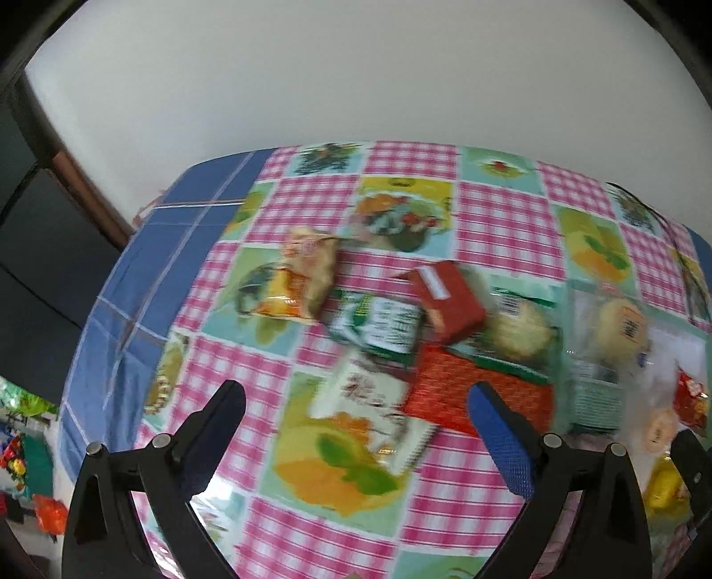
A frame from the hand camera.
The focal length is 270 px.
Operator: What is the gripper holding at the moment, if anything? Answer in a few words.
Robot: Nothing, it is empty
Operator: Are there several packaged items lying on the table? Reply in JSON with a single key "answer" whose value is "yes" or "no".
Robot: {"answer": "yes"}
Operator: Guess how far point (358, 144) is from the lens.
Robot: 14.4 in or so.
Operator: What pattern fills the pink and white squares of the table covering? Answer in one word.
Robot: Checkered
